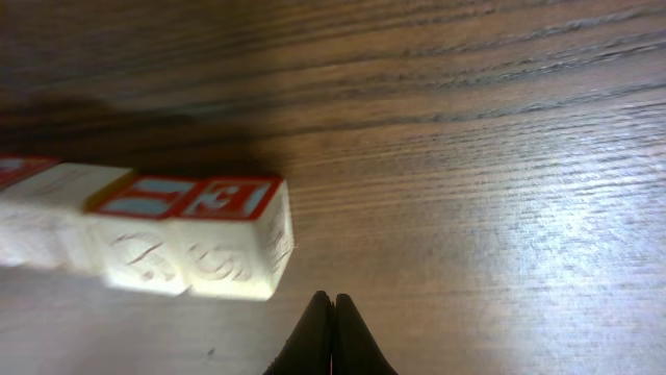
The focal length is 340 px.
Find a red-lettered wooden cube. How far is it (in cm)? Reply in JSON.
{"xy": [232, 223], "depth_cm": 9.8}
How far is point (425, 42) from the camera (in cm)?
9.5
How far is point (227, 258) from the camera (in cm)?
10.4
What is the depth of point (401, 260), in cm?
13.2
